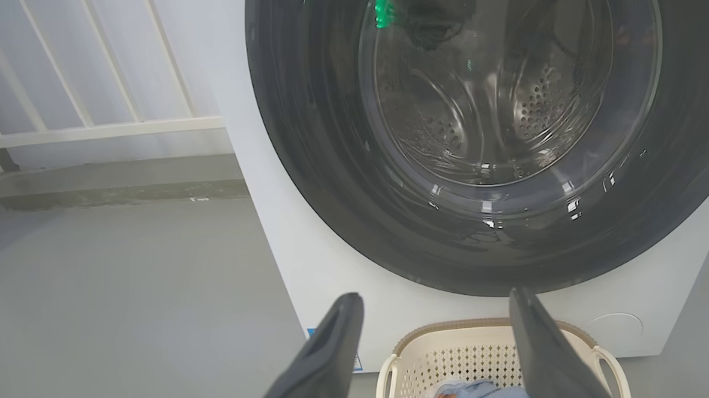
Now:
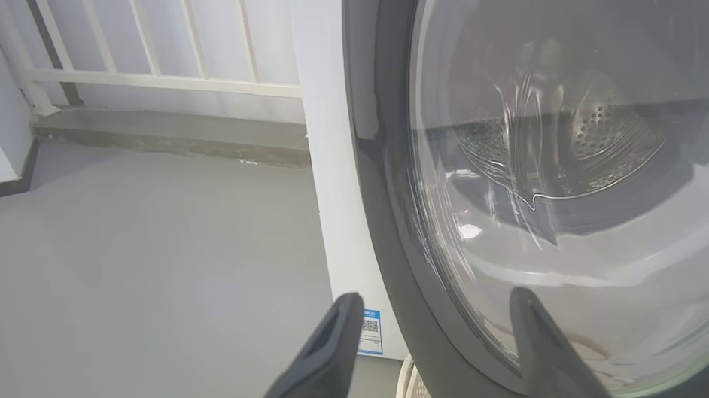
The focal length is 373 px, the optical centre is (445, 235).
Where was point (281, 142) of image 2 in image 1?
[229, 174]
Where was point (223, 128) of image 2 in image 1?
[169, 169]
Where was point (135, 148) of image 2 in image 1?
[79, 205]
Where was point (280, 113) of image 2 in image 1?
[224, 145]
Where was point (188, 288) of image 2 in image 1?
[155, 339]
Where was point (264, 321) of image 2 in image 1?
[239, 359]
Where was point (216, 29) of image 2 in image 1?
[143, 70]
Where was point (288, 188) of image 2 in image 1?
[246, 219]
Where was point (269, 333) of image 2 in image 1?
[246, 370]
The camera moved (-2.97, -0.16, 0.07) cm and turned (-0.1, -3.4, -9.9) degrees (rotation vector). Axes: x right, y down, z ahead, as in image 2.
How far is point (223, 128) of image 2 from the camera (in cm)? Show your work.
Match in image 1: (169, 169)
Lens distortion: small
Without the rotation = (169, 169) rotated by (0.1, 3.4, 9.9) degrees = (216, 128)
Parallax in x = 216 - 223 = -7 px, too small to triangulate
Depth ~ 134.1 cm
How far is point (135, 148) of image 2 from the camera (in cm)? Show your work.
Match in image 1: (79, 205)
Lens distortion: too large to triangulate
Depth ~ 131.0 cm
